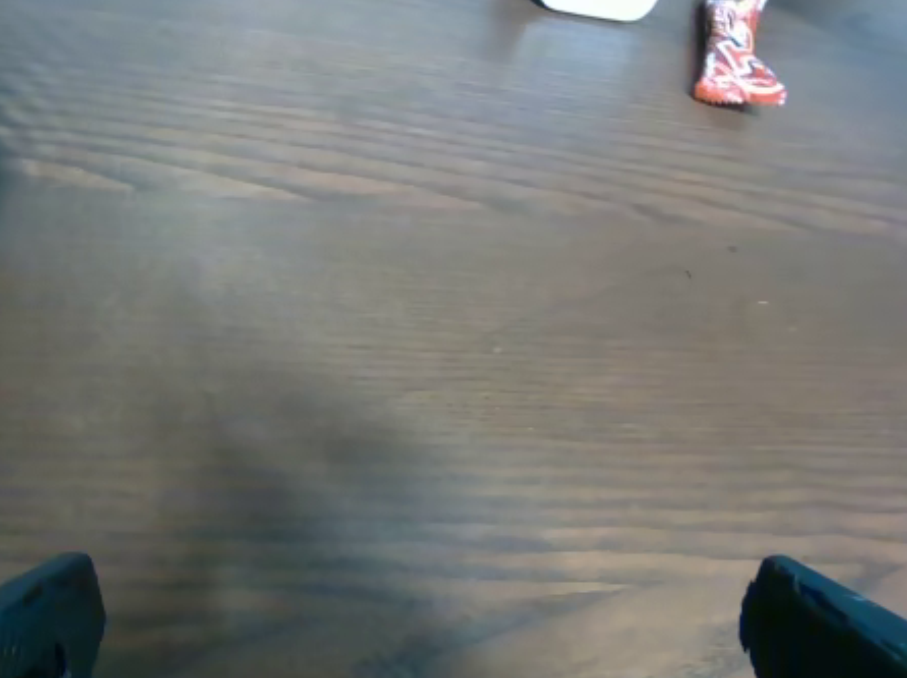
Operator question: how far should I jog the arm left/right and up/down to center on the orange printed snack packet at (736,82)? Answer in millimetres. Count left and down as positive.
(-201, -47)
What is the forward (approach-axis) distance from the jaw tips to the orange printed snack packet at (736,82)? Answer in millimetres.
380
